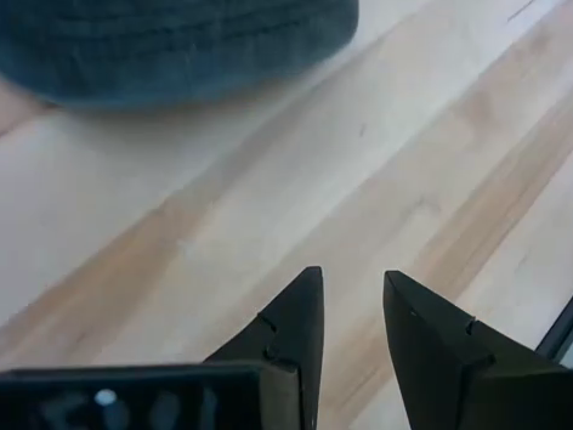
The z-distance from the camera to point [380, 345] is 7.6 inches.
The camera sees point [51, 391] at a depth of 1.5 inches.
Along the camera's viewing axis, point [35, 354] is 5.1 inches out.
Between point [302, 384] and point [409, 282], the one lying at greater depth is point [409, 282].
